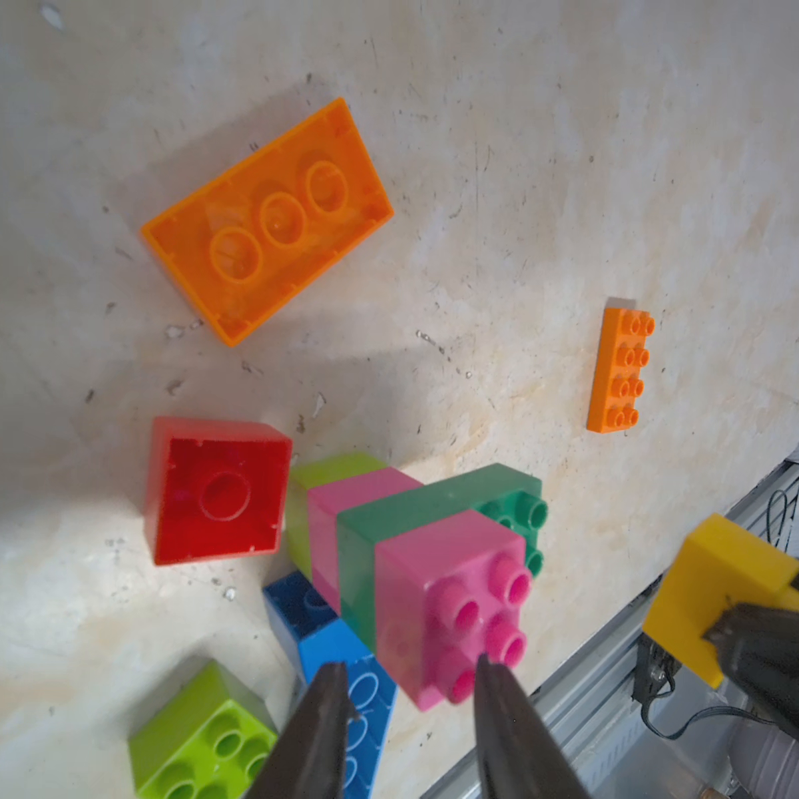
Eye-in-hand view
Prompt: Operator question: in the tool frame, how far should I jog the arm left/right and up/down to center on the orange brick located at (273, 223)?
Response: Left: 3.4 cm, up: 7.9 cm

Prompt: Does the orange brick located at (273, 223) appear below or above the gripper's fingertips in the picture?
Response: Above

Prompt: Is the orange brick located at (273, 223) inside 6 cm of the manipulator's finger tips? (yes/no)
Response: No

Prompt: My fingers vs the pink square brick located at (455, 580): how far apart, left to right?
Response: Right: 1.1 cm

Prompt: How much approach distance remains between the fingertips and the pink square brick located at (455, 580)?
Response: 0.6 cm

